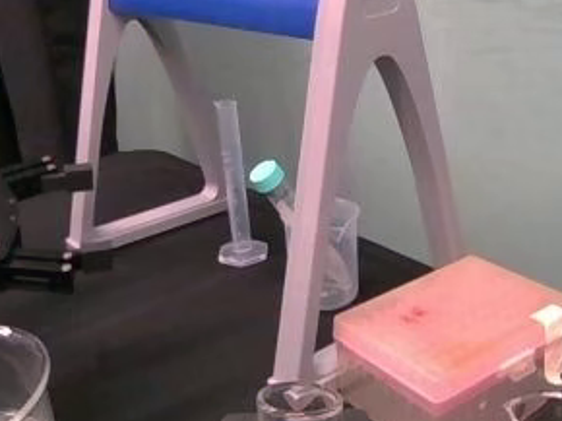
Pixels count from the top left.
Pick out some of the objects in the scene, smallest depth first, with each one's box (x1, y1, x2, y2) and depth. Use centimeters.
1. tube with green cap: [248, 159, 357, 310], 51.0 cm
2. clear graduated cylinder: [215, 99, 267, 268], 63.5 cm

